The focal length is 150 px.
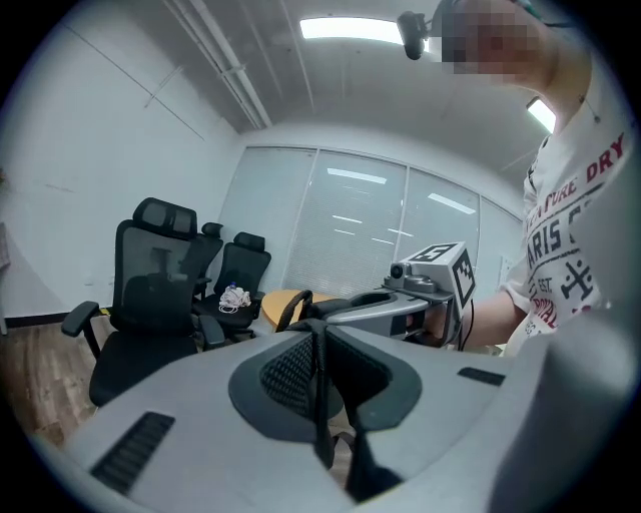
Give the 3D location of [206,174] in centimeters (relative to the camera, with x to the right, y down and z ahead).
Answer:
(-146.9, -103.3, 155.5)

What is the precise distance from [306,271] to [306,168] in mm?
1197

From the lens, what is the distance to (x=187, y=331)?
0.639 meters

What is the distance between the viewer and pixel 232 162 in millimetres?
1782

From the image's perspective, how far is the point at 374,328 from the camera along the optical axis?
117mm

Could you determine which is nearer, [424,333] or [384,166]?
[424,333]

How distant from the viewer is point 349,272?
4.992 ft

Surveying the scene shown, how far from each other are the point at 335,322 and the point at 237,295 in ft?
4.809

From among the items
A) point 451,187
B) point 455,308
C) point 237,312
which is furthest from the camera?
point 451,187

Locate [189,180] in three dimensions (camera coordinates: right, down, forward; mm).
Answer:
(-1545, -873, 1356)

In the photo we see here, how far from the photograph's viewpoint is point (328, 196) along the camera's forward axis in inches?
62.96

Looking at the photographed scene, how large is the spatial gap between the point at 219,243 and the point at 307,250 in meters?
1.025

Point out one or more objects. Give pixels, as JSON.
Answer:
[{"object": "strap", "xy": [322, 401]}, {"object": "chair", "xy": [150, 300]}]

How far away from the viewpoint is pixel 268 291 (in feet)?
5.253

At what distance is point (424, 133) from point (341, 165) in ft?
4.474

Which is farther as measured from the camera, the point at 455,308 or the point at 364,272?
the point at 364,272

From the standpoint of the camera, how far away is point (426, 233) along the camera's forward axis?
143.5 centimetres

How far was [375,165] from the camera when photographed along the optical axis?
61.40 inches
